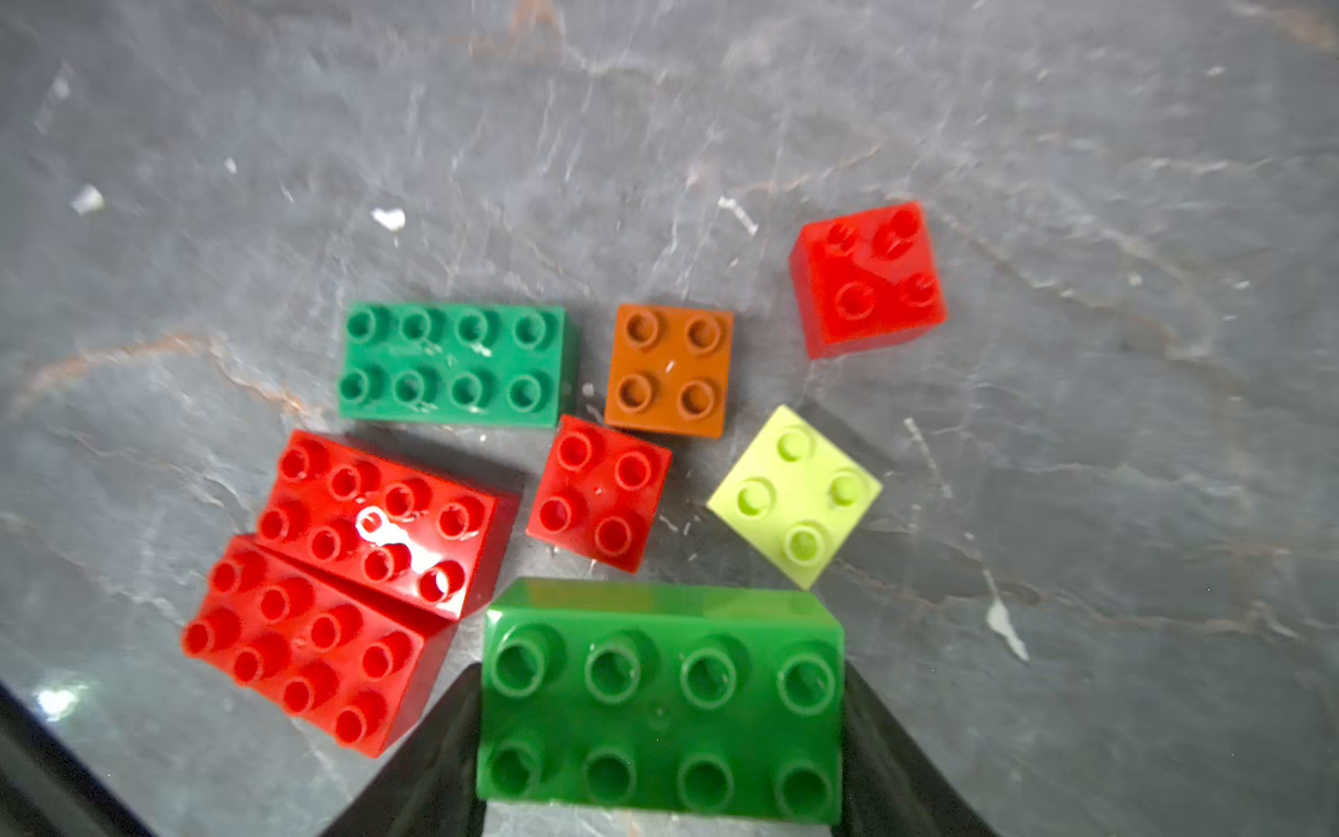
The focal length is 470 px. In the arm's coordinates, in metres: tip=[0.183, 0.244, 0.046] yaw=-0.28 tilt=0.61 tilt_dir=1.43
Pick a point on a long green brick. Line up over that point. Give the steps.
Long green brick: at (660, 716)
Going straight down, the gripper lands at: (660, 685)
Error right in the image ≈ 0.002 m
Error up in the image ≈ 0.002 m
Image right, in the arm's axes = (cos(yaw), sin(yaw)) = (cos(-0.28), sin(-0.28)) = (0.961, -0.276)
Image up, in the arm's axes = (-sin(yaw), cos(yaw)) = (0.276, 0.961)
Move = error right × image right + error up × image up = 0.002 × (0.961, -0.276) + 0.002 × (0.276, 0.961) = (0.002, 0.001) m
Target = tip + move = (0.183, 0.244) + (0.002, 0.001) = (0.185, 0.245) m
Distance to move = √(0.002² + 0.001²) = 0.002 m
Lined up before the move (within 0.02 m)? 0.002 < 0.02, so yes
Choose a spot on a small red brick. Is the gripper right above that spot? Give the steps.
Small red brick: at (601, 493)
Going straight down, the gripper lands at: (660, 685)
Error right in the image ≈ -0.018 m
Error up in the image ≈ 0.036 m
Image right, in the arm's axes = (cos(yaw), sin(yaw)) = (cos(-0.28), sin(-0.28)) = (0.961, -0.276)
Image up, in the arm's axes = (-sin(yaw), cos(yaw)) = (0.276, 0.961)
Move = error right × image right + error up × image up = -0.018 × (0.961, -0.276) + 0.036 × (0.276, 0.961) = (-0.007, 0.040) m
Target = tip + move = (0.183, 0.244) + (-0.007, 0.040) = (0.176, 0.284) m
Distance to move = √((-0.007)² + 0.040²) = 0.041 m
Lined up (within 0.02 m)? 0.041 ≥ 0.02, so no
